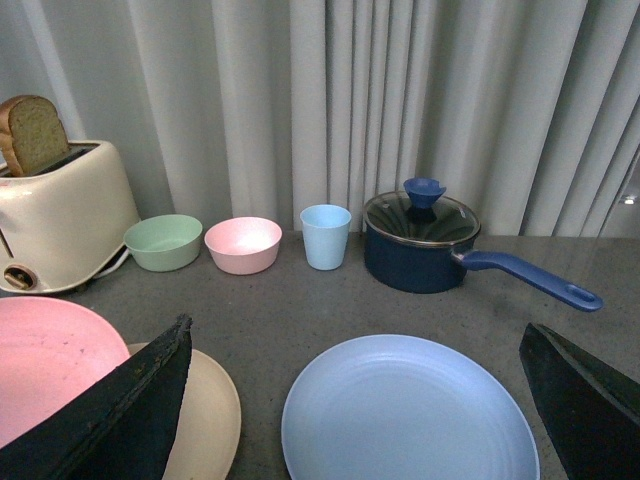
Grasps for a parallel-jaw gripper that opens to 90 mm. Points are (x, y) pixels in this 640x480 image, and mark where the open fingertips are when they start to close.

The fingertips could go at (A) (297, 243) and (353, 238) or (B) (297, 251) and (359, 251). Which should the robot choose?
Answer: A

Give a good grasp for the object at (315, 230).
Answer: [[296, 243], [355, 241]]

